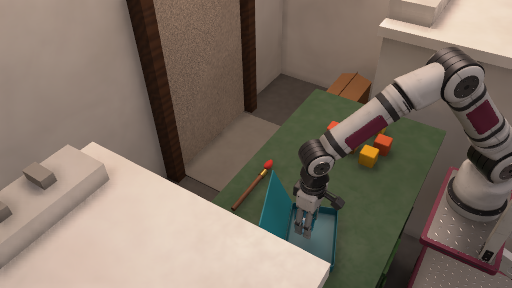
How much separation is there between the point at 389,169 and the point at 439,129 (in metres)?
0.313

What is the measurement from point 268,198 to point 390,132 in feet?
2.171

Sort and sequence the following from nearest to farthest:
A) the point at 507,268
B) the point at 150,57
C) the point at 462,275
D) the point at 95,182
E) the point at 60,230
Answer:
the point at 60,230, the point at 95,182, the point at 507,268, the point at 462,275, the point at 150,57

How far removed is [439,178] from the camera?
6.052 ft

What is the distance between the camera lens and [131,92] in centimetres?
198.3

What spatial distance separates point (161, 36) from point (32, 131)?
724 millimetres

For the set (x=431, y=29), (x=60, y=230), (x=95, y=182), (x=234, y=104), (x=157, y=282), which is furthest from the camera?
(x=234, y=104)

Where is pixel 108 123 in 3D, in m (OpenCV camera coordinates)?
(-0.692, -0.096, 1.928)

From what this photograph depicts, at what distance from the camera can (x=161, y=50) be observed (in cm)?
192.6

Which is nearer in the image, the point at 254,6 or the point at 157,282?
the point at 157,282

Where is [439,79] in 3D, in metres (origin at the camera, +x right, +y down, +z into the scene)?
(0.385, -0.135, 0.863)

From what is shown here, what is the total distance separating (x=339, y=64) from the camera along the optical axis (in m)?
2.990

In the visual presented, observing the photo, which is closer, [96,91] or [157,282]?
[157,282]

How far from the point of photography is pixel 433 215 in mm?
1249

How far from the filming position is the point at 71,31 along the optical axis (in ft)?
5.222

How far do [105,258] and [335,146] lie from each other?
0.566 m

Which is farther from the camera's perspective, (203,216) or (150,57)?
(150,57)

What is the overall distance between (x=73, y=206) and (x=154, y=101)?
1146 mm

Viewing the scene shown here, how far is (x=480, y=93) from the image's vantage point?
2.999 feet

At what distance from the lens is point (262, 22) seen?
2.807 metres

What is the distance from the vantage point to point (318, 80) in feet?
10.426

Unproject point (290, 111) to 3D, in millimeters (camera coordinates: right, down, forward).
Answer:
(249, -234, 2963)

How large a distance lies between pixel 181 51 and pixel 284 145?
94.1 cm
